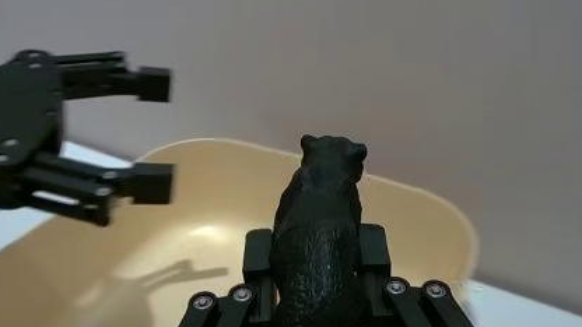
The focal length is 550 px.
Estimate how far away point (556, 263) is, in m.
0.365
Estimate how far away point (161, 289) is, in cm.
39.6
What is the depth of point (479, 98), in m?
0.340
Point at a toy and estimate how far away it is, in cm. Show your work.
Pixel: (321, 228)
Opposite edges: (271, 248), (360, 247)
Size in pixels = sqrt((360 - 271)^2 + (248 - 247)^2) = 89 px
Physical size ≈ 2.6 cm
Depth = focal length * physical size / size in pixels = 550 * 2.6 / 89 = 16.1 cm
